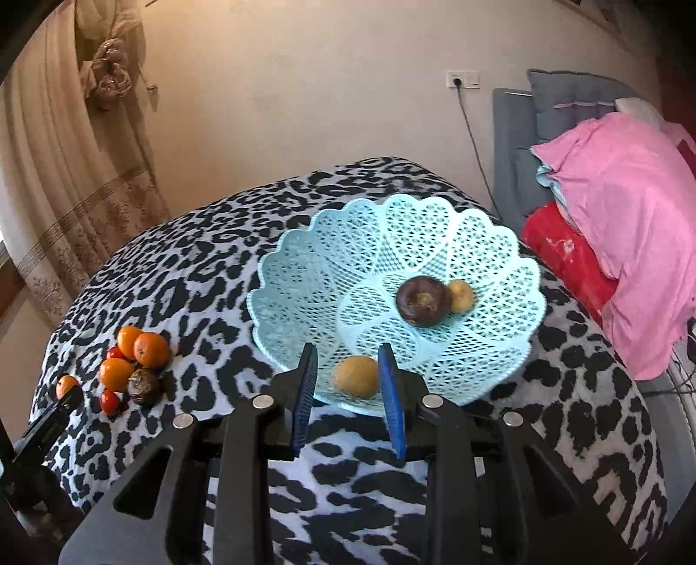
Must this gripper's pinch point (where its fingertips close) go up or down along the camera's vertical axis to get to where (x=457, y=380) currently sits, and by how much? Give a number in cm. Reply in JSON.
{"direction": "down", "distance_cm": 2.3}

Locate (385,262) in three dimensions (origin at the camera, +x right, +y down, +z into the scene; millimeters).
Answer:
(40, -23, 267)

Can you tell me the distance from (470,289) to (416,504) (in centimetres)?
16.4

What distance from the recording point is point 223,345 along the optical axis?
230mm

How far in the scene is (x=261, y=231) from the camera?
36.4 centimetres

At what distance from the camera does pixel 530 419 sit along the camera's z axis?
13.3 cm

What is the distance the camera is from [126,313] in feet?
0.945

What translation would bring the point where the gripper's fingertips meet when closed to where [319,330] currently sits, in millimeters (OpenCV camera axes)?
(-22, 0, 86)

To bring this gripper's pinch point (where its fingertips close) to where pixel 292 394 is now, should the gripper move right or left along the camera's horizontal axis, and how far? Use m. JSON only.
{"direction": "left", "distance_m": 0.019}

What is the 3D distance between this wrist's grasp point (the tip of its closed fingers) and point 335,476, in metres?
0.084

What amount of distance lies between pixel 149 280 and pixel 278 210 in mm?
238

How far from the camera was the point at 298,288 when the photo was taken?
230 millimetres

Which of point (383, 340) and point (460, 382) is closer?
point (460, 382)

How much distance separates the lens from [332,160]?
1.095 m

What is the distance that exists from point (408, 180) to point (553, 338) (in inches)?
13.04

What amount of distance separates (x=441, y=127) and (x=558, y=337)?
117.7cm

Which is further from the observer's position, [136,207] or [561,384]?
[136,207]

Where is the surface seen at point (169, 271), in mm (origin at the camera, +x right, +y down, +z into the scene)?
(-259, -21, 334)

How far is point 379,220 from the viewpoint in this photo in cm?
27.0

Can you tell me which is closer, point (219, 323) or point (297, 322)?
point (297, 322)

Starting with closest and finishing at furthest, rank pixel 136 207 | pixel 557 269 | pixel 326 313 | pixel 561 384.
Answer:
pixel 561 384 → pixel 326 313 → pixel 557 269 → pixel 136 207

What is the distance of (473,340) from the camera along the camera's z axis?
183 millimetres

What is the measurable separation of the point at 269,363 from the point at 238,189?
3.725ft

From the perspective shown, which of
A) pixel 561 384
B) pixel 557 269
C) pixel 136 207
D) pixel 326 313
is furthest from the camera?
pixel 136 207

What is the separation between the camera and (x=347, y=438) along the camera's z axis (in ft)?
0.510

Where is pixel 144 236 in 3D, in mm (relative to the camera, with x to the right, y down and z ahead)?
(-454, -111, 474)

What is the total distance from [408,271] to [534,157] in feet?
3.685
